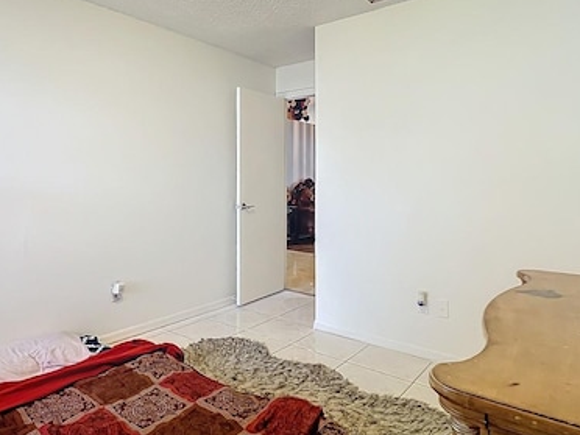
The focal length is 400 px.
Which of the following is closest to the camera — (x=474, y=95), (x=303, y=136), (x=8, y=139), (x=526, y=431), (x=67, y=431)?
(x=526, y=431)

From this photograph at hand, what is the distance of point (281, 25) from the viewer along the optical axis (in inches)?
126

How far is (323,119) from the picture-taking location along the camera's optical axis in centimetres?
325

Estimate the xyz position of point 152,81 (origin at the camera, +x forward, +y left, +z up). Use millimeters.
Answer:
(3048, 1127, 1104)

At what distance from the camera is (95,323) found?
9.06 feet

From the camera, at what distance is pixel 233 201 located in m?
3.97

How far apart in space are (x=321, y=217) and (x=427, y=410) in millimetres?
1519

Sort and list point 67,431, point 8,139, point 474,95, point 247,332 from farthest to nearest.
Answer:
point 247,332, point 474,95, point 8,139, point 67,431

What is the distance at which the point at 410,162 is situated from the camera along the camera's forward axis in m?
2.96

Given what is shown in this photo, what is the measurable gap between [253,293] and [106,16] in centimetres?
277

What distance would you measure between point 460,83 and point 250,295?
2522 millimetres

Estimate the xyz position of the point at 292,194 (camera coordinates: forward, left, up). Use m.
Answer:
(7.60, 0.04, 0.47)

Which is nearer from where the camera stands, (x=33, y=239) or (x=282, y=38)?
(x=33, y=239)

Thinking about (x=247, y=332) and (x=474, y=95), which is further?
(x=247, y=332)

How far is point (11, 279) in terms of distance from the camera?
7.43 ft

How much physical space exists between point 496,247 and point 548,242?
25cm

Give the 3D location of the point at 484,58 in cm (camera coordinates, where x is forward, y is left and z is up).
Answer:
(268, -117, 100)

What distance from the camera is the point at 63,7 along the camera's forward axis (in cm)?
239

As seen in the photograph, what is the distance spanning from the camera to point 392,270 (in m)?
3.08

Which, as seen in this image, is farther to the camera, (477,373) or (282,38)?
(282,38)

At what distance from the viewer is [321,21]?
10.3 ft

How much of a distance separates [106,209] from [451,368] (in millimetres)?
2600

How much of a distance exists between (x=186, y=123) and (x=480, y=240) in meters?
2.36
